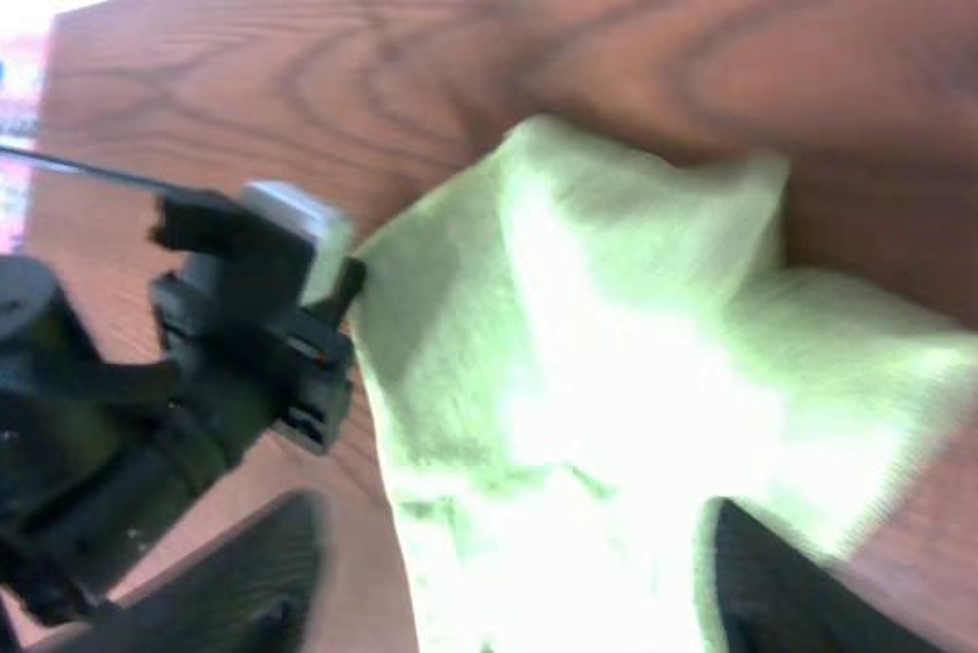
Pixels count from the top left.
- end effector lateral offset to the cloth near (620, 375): right 0.045 meters
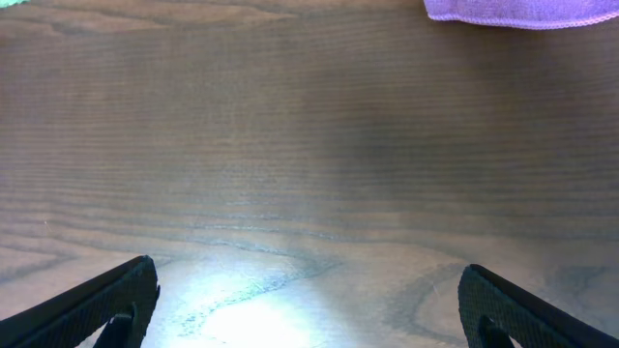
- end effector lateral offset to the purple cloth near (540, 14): right 0.152 meters
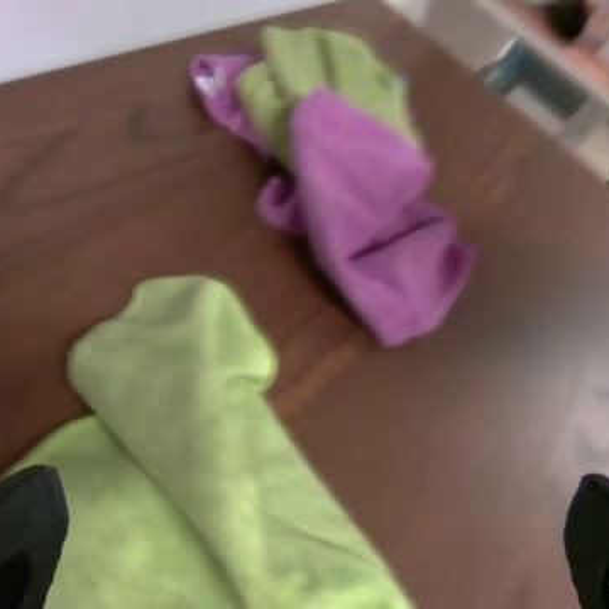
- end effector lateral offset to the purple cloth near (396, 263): right 0.064 meters
